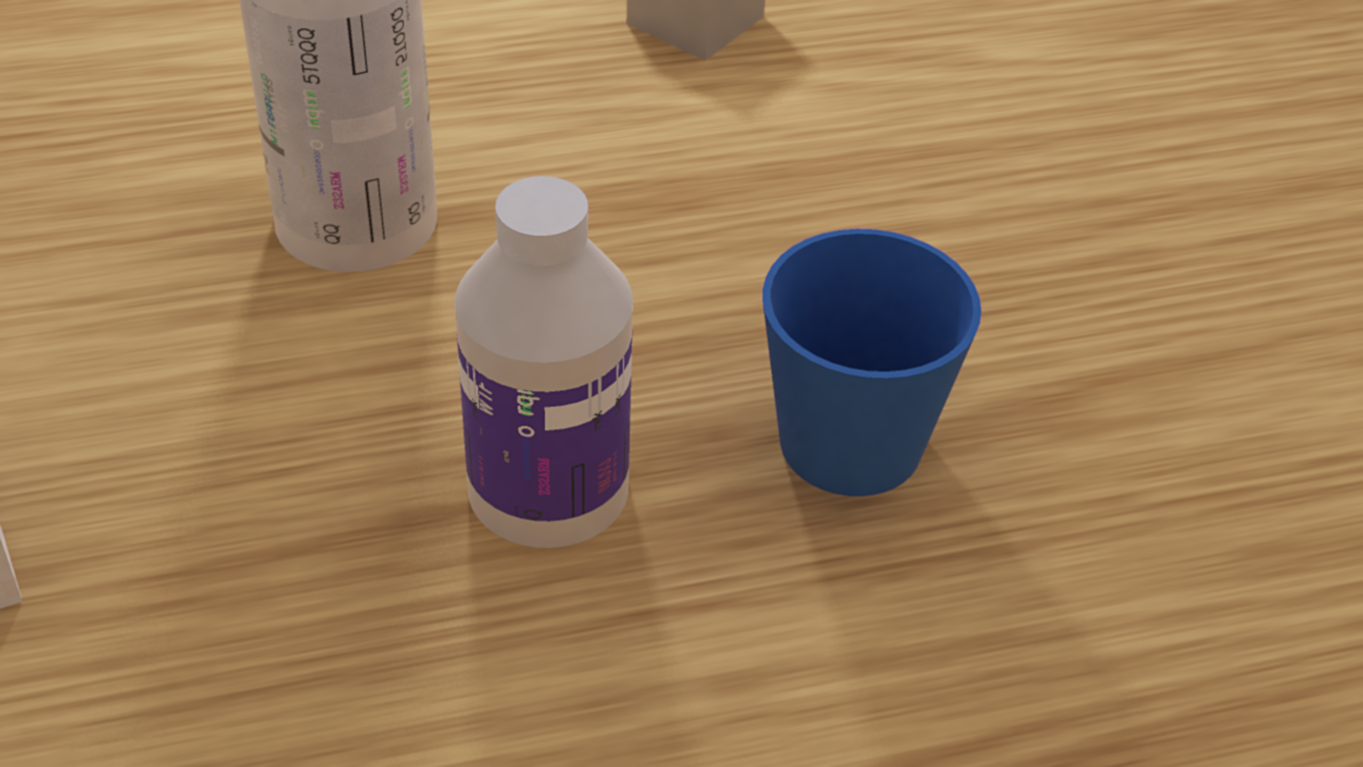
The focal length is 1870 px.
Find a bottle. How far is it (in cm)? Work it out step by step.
Location: (545, 372)
Edges: (459, 362), (631, 362)
Span in pixels = 631 − 459 = 172 px
Real span ≈ 5.9 cm
Distance = focal length × real span / span in pixels = 1870 × 5.9 / 172 = 64.1 cm
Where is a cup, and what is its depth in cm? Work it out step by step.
Location: (865, 327)
Edges: (797, 473), (901, 234)
Span in pixels = √((901 − 797)² + (473 − 234)²) = 261 px
Real span ≈ 9.8 cm
Distance = focal length × real span / span in pixels = 1870 × 9.8 / 261 = 70.2 cm
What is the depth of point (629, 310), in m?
0.64
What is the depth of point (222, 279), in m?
0.78
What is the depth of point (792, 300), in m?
0.70
